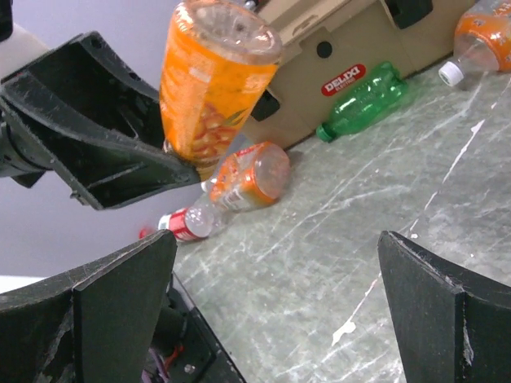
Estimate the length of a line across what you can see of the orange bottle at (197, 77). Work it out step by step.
Real size ≈ 5.3 cm
Opposite edges: (165, 58), (250, 110)
Size in pixels = √((250 - 165)² + (110 - 58)²) = 100 px
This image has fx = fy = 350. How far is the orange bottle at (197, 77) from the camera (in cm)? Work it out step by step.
Depth = focal length · real size / size in pixels = 350 · 5.3 / 100 = 18.6 cm
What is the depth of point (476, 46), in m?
0.446
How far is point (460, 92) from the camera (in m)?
0.492
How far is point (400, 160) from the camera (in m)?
0.486
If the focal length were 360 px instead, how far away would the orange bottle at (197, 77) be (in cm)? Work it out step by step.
Depth = focal length · real size / size in pixels = 360 · 5.3 / 100 = 19.1 cm
